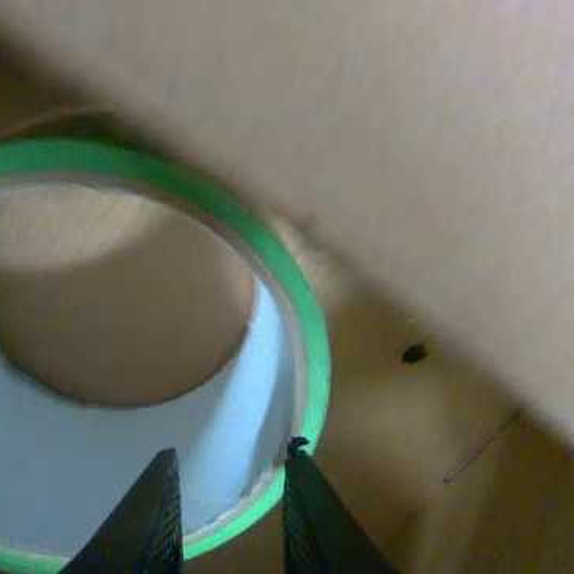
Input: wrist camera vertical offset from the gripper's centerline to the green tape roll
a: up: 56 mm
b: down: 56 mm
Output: a
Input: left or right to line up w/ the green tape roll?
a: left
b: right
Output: a
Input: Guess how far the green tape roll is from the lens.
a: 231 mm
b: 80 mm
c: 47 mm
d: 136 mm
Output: b
